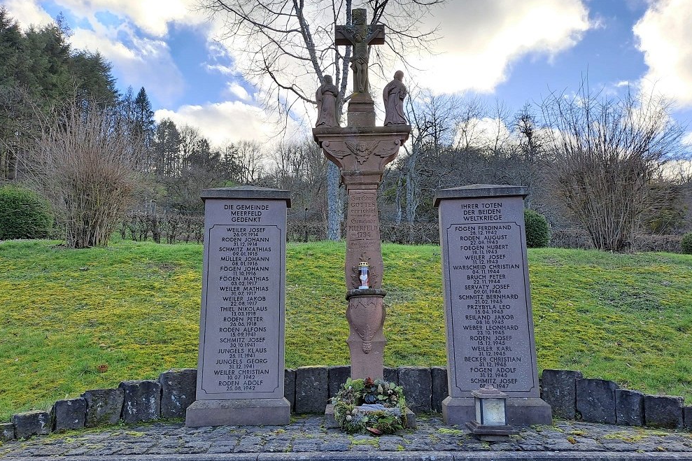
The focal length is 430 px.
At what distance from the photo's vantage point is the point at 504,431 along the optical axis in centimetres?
424

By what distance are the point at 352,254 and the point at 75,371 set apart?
4.55 metres

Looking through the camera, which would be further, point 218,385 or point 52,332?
point 52,332

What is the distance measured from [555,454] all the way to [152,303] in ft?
26.8

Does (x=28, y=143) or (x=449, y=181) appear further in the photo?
(x=449, y=181)

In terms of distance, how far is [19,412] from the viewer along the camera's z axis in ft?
16.8

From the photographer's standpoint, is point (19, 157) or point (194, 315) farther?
point (19, 157)

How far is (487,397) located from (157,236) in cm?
1501

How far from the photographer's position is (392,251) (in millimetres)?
13859

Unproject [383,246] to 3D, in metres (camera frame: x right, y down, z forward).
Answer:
(1.30, 0.55, 14.92)

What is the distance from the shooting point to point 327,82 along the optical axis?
6.37m

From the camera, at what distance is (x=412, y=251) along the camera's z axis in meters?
14.1

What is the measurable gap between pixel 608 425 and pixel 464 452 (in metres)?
2.66

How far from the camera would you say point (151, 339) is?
303 inches

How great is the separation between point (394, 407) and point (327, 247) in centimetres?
922

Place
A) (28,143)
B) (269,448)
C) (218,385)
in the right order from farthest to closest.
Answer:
(28,143) → (218,385) → (269,448)

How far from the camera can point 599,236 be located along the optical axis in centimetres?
1429

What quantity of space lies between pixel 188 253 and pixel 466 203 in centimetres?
926

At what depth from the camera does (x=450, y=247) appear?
5.96m

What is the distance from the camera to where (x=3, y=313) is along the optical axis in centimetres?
844

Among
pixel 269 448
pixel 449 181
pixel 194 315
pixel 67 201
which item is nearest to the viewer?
pixel 269 448

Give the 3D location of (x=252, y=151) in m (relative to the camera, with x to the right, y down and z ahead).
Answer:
(-9.19, -7.81, 42.91)

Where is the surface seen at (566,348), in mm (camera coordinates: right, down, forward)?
(3821, 2049, 7523)
